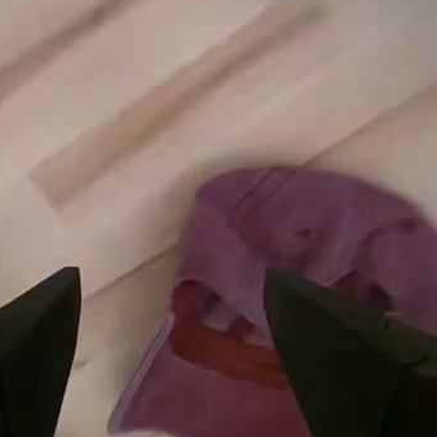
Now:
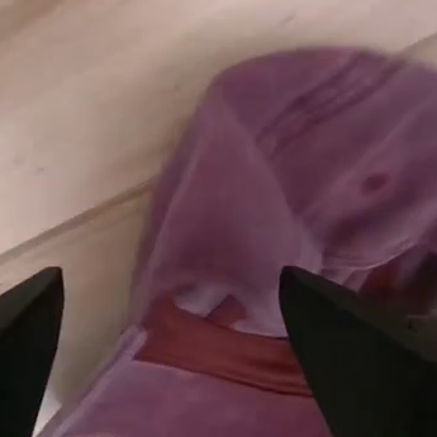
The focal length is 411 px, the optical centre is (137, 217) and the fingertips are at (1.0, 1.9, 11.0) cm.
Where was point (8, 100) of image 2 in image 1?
[101, 205]
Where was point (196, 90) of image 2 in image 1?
[190, 196]
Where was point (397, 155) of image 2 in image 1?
[308, 217]
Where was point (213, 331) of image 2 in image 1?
[230, 342]
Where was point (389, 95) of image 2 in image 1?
[294, 185]
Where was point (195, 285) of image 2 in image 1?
[211, 305]
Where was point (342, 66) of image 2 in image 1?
[265, 173]
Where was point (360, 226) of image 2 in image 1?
[308, 258]
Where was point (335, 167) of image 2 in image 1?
[274, 227]
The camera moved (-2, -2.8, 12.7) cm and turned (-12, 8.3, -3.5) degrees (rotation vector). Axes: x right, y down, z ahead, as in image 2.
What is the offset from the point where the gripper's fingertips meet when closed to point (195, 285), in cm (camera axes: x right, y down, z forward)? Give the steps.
Match in image 1: (211, 305)
Lens distortion: small
Without the rotation = (211, 305) rotated by (12, -8.3, 3.5) degrees = (147, 219)
Shift in y = 219 - 285 = -66 px
Pixels from centre = 219 - 217 = 2 px
Depth = (focal length * move down - pixels from centre * move ahead) / shift = (411 * (-2.8) - 2 * 12.7) / (-66) = (-1150.8 - 25.4) / (-66) = -1176.2 / (-66) = 17.8 cm
Right of the camera = (x - centre x) * depth / focal length = (195 - 137) * 17.8 / 411 = 2.5 cm
Down from the camera = (y - centre y) * depth / focal length = (285 - 217) * 17.8 / 411 = 2.9 cm
From the fingertips = (right, down, depth) - fingertips = (2.5, 2.9, 17.8) - (1.0, 1.9, 11.0) = (1.5, 1.0, 6.8) cm
Between the fingers? no
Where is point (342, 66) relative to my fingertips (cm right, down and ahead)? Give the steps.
Match in image 1: (265, 173)
Lens distortion: small
Without the rotation = (265, 173) rotated by (12, -8.3, 3.5) degrees = (211, 92)
Shift in x = 211 - 342 = -131 px
Pixels from centre = 211 - 137 = 74 px
Depth = (focal length * move right - pixels from centre * move ahead) / shift = (411 * (-2) - 74 * 12.7) / (-131) = (-822 - 939.8) / (-131) = -1761.8 / (-131) = 13.4 cm
Right of the camera = (x - centre x) * depth / focal length = (342 - 137) * 13.4 / 411 = 6.7 cm
Down from the camera = (y - centre y) * depth / focal length = (66 - 217) * 13.4 / 411 = -4.9 cm
From the fingertips = (right, down, depth) - fingertips = (6.7, -4.9, 13.4) - (1.0, 1.9, 11.0) = (5.7, -6.8, 2.4) cm
Between the fingers? no
